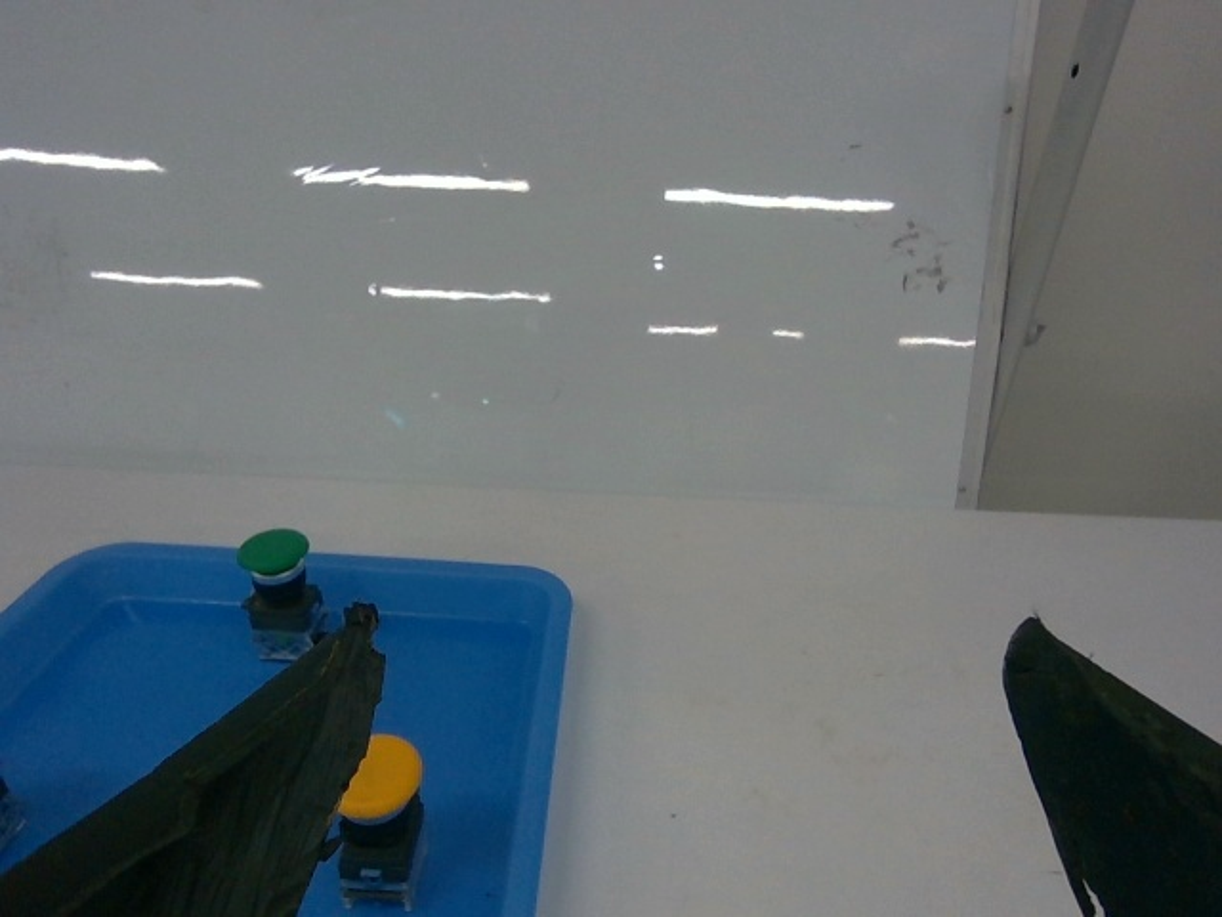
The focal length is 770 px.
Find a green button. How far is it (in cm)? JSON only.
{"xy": [273, 554], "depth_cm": 42.1}
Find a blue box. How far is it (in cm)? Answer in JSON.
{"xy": [545, 726], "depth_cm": 38.8}
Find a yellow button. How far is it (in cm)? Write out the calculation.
Position in the image: (379, 774)
Endpoints: (366, 824), (406, 740)
Apparent span = √((406 − 366)² + (824 − 740)²) = 93 px
Physical span ≈ 3.5 cm
Depth = focal length × physical span ÷ apparent span = 770 × 3.5 ÷ 93 = 29.0 cm
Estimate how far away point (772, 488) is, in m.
0.67
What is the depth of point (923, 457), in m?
0.67
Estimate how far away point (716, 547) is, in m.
0.59
